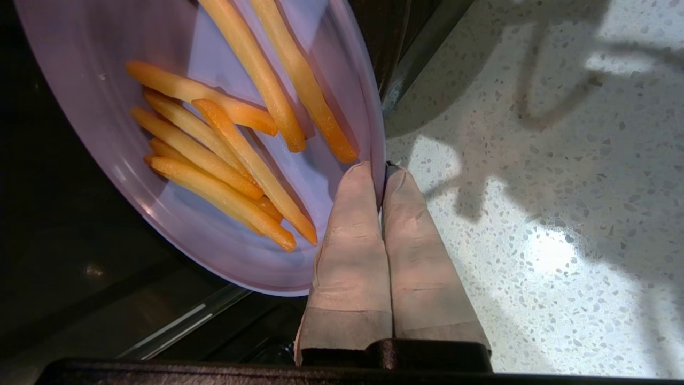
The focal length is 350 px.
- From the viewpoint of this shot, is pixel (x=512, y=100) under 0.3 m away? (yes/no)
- yes
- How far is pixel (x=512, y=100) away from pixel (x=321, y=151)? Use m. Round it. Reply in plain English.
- roughly 0.10 m
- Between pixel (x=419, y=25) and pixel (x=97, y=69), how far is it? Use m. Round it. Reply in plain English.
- About 0.17 m apart.
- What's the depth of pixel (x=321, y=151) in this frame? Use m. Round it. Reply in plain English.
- Roughly 0.14 m.
